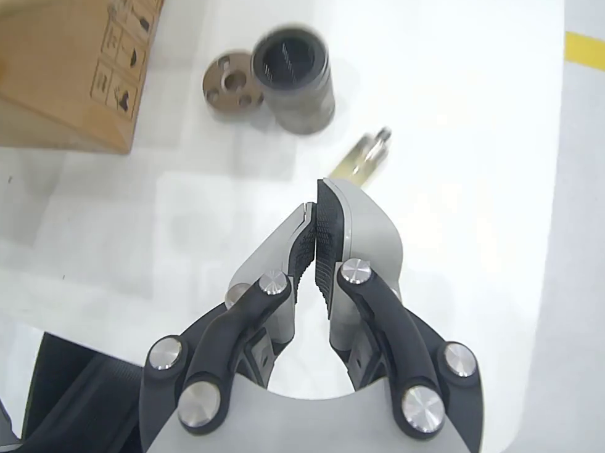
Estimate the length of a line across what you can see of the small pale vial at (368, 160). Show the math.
True span ≈ 2.6 cm
Opposite edges: (352, 147), (377, 168)
Span in the image = sqrt((377 - 352)^2 + (168 - 147)^2) = 33 px
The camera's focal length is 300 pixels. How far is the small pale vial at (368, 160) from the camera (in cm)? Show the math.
Depth = focal length * true span / span in the image = 300 * 2.6 / 33 = 23.6 cm
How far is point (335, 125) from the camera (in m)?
0.260
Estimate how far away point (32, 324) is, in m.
0.273
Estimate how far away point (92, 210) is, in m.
0.282
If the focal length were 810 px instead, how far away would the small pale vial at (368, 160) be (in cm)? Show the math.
Depth = focal length * true span / span in the image = 810 * 2.6 / 33 = 63.8 cm
